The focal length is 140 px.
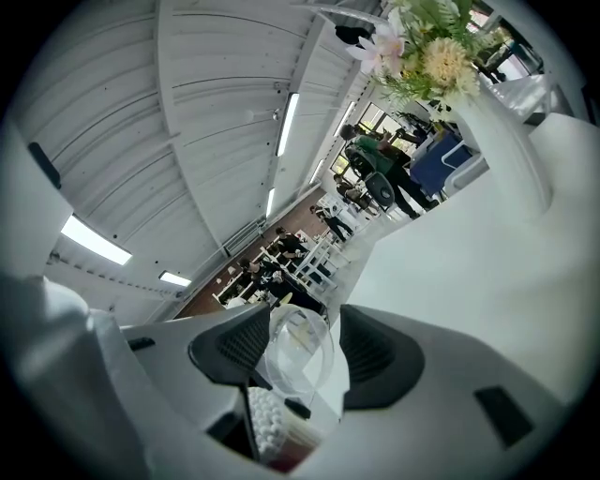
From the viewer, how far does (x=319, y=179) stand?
4.818 meters

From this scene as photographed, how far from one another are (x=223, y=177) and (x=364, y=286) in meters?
2.772

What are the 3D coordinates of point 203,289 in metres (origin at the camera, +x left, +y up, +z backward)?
(3.101, -1.606, -3.655)

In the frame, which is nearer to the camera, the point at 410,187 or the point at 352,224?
the point at 410,187

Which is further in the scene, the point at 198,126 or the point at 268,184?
the point at 268,184

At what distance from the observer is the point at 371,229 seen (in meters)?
3.287

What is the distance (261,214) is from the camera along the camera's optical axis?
15.165 ft

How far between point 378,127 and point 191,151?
17.195 feet

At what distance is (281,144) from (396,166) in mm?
1948

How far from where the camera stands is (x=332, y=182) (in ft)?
15.225

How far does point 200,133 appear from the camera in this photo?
1.309 metres

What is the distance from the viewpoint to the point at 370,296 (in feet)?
1.295

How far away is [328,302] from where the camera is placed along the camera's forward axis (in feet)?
8.043

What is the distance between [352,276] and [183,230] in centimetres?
330.2

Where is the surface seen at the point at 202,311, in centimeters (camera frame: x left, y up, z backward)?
(302.1, -221.7, -336.6)

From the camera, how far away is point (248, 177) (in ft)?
9.473

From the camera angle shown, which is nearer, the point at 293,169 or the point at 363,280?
the point at 363,280
